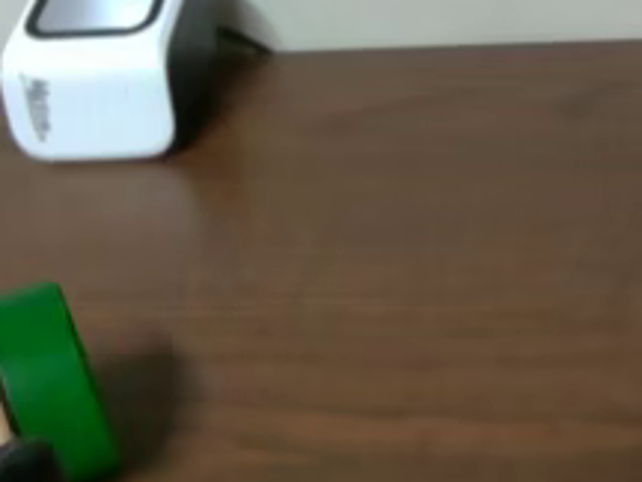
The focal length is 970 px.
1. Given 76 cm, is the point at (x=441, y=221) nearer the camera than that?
yes
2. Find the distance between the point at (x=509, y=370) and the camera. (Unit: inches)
Depth: 14.0 in.
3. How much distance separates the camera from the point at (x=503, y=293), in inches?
That's 15.5 in.
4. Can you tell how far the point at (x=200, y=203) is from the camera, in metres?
The point at (x=200, y=203) sits about 0.494 m away.
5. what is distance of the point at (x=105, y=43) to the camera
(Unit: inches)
The depth is 20.0 in.
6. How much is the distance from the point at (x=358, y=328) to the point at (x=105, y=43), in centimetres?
About 21.2 cm apart.
